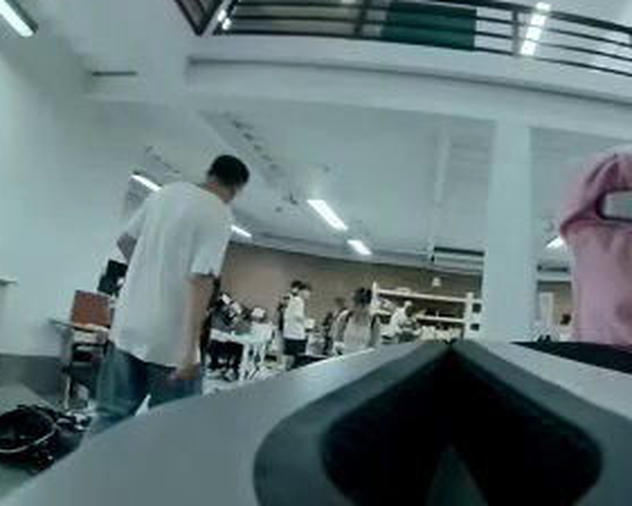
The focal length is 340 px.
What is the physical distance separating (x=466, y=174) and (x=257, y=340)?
13.653ft

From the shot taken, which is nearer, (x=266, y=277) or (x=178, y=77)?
(x=178, y=77)

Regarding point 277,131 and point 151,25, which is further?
point 277,131

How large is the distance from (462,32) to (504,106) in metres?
0.975

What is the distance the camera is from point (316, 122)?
2.610m

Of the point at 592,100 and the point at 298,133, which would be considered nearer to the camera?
the point at 592,100

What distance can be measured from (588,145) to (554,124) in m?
0.375

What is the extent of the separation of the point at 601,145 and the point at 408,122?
1.459m

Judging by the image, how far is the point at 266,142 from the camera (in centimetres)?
376.2

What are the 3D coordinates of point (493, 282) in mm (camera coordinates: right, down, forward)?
(971, 204, 1766)

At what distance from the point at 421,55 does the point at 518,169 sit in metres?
1.069

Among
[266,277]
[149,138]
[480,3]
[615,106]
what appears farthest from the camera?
[266,277]

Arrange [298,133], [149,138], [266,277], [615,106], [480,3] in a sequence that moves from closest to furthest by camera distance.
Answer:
[615,106]
[480,3]
[298,133]
[149,138]
[266,277]

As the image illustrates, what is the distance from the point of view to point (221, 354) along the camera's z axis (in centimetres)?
626.5

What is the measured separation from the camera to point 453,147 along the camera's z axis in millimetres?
2726

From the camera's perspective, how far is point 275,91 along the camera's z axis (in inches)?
94.47

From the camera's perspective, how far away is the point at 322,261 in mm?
6915

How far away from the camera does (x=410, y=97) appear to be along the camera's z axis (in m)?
2.074

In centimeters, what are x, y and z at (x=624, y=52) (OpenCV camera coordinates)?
(271.9, -178.0, 185.2)

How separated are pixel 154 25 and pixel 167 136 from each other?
2.376m

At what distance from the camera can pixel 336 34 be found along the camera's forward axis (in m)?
2.596

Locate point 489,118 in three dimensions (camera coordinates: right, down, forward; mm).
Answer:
(1087, -864, 1879)

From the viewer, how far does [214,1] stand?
277.9 centimetres
